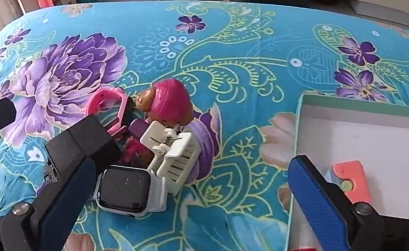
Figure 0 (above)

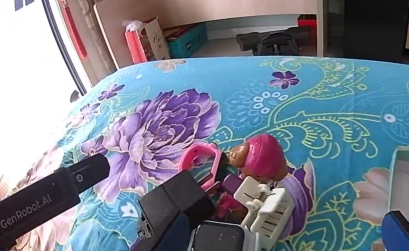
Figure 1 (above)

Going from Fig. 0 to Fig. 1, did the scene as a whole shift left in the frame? no
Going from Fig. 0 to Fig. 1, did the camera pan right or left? left
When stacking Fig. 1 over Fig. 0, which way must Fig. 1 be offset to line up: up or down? up
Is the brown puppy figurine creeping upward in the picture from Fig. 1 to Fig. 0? yes
